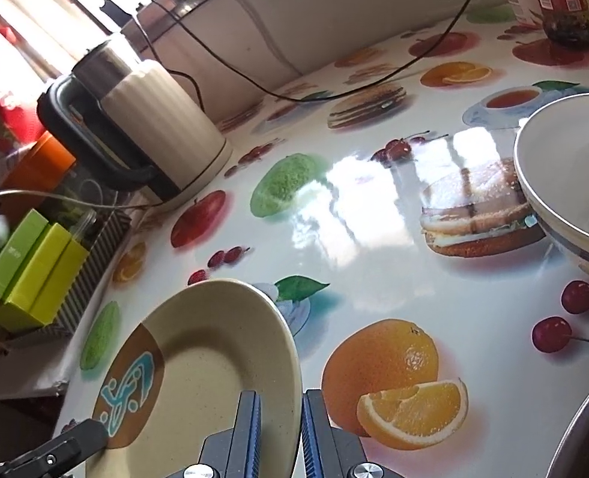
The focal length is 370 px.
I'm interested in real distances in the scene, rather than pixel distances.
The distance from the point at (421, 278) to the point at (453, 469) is 0.107 m.
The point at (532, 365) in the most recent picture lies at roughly 0.136 m from the camera.
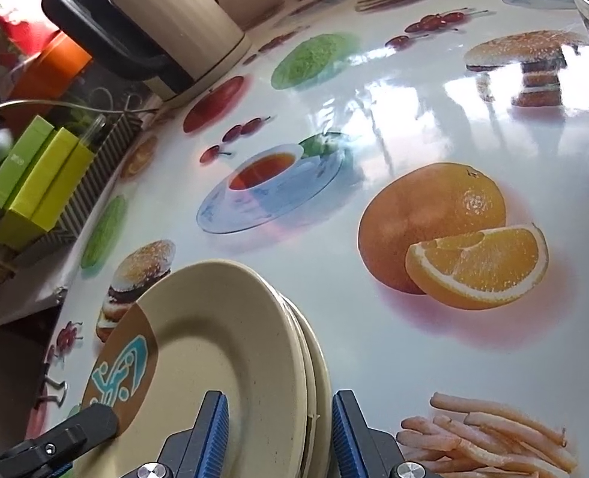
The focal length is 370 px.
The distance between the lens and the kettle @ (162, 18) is 0.351 m.
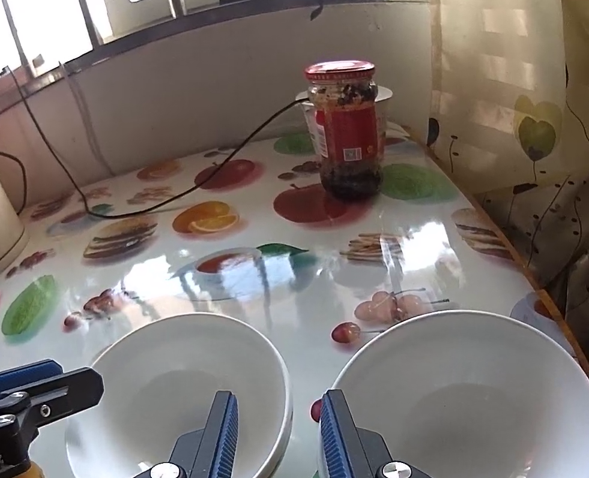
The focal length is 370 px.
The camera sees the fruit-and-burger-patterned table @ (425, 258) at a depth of 0.286 m.
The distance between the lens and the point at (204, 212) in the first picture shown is 0.416 m.
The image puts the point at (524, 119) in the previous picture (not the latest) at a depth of 0.146 m.
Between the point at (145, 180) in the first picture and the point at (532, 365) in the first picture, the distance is 0.417 m.
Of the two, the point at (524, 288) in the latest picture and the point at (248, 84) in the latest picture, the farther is the point at (248, 84) in the latest picture.
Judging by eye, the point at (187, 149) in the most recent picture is 0.574 m from the camera.
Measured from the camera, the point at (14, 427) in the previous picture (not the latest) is 0.716 m away.
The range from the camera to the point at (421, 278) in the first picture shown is 0.202 m.
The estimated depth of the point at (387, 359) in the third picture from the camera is 0.144 m.
